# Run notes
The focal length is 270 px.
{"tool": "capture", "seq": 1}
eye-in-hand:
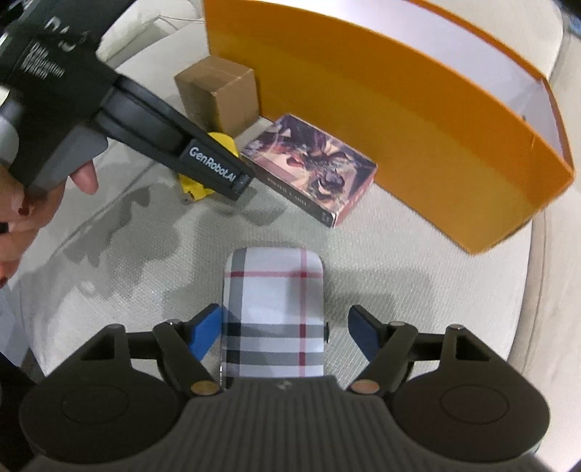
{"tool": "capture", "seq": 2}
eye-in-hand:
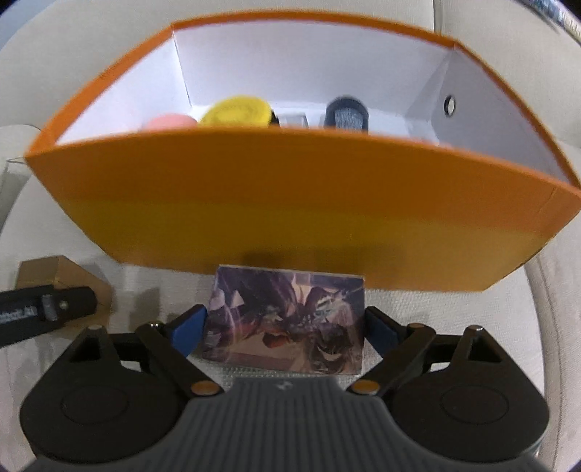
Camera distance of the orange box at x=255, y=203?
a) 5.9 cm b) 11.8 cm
b)
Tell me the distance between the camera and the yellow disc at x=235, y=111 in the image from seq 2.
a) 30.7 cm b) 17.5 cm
b)
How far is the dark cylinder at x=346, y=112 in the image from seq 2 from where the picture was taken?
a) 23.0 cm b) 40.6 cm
a)
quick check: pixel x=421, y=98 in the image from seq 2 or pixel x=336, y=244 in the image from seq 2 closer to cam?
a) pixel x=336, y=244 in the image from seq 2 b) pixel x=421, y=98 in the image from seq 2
a)
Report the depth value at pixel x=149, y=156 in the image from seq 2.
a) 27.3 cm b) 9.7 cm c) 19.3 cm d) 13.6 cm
b)
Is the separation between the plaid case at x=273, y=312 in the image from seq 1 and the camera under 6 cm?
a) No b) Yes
a)
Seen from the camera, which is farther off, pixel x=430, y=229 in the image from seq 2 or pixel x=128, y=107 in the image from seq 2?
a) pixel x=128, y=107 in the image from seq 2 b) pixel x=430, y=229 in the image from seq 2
a)
